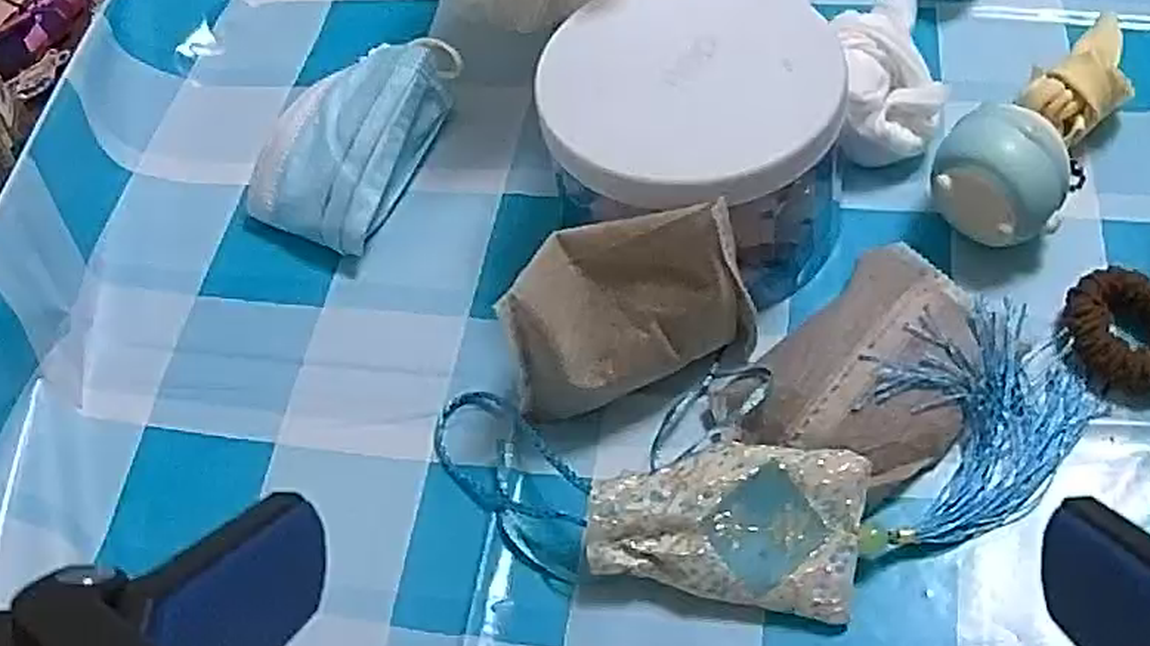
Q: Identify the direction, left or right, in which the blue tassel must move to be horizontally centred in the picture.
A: left
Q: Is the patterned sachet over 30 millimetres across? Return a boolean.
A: True
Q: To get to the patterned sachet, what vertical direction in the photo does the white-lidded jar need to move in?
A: down
